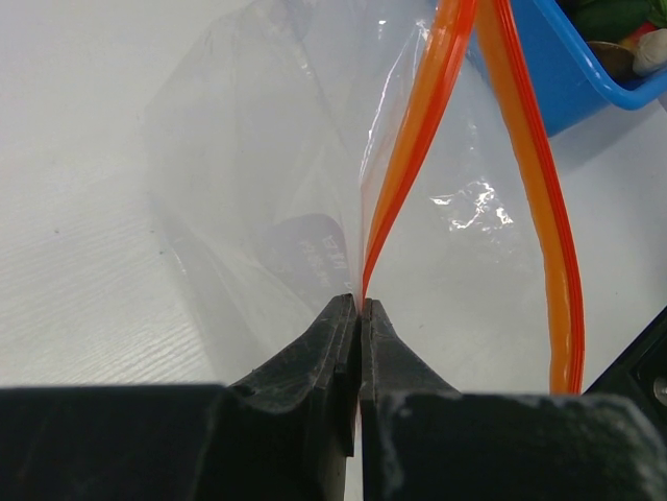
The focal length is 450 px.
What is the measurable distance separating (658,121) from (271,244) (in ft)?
1.925

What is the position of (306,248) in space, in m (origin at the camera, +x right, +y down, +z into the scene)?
(-0.021, -0.001, 0.375)

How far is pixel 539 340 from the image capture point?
42.5 cm

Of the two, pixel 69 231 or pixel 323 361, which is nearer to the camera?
pixel 323 361

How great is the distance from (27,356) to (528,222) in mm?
447

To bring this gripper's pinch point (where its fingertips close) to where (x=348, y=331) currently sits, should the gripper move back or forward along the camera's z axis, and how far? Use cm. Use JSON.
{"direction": "back", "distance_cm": 3.4}

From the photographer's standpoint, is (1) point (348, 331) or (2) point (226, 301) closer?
(1) point (348, 331)

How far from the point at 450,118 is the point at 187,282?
0.317 m

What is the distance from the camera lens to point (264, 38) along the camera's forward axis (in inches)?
16.95

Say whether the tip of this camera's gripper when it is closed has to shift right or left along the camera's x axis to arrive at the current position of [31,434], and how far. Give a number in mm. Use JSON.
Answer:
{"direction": "left", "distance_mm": 31}

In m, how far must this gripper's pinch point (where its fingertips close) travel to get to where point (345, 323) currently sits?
0.030

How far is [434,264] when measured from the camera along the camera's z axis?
417 mm

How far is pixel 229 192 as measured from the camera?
377 mm

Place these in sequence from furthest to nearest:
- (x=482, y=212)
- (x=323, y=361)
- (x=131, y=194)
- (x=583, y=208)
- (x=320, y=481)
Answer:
(x=583, y=208), (x=482, y=212), (x=131, y=194), (x=323, y=361), (x=320, y=481)

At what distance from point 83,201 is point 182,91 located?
0.125 m

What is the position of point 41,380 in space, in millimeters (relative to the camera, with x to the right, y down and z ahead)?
(-186, 83, 304)

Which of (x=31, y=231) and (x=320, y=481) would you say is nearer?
(x=320, y=481)

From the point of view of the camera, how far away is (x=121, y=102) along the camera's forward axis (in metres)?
0.380

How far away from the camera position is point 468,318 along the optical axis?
0.409m

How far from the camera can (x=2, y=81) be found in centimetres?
35.9

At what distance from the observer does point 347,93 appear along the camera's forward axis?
42.5 cm

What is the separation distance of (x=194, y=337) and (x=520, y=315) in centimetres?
29.8

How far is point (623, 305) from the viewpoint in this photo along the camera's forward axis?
472 mm

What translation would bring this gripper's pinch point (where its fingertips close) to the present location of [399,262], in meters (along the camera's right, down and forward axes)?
(0.051, -0.007, 0.258)

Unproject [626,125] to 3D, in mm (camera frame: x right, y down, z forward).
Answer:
(396, -168, 574)

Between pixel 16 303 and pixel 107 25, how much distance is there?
24.0 cm

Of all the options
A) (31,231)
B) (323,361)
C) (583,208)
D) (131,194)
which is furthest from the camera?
(583,208)
